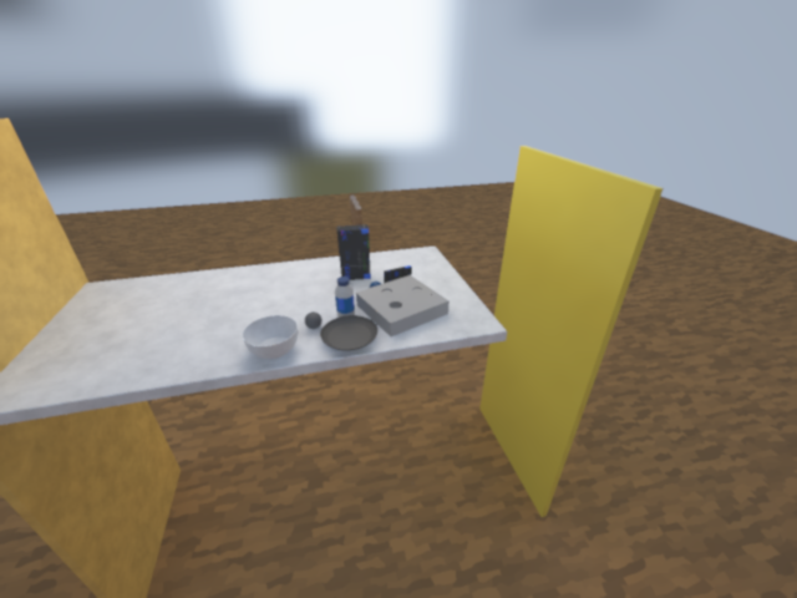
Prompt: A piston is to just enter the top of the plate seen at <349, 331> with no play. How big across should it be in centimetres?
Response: 13 centimetres

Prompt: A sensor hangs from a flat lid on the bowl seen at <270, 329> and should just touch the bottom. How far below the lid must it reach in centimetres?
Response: 5 centimetres

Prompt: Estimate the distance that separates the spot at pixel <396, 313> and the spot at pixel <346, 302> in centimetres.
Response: 13 centimetres

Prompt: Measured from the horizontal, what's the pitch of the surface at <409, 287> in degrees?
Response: 1 deg

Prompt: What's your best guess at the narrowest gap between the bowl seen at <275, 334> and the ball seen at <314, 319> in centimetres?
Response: 4 centimetres

